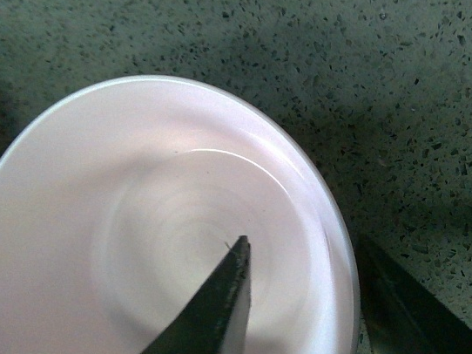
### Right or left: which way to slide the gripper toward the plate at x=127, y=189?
left

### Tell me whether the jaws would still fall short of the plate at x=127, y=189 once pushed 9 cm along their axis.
no

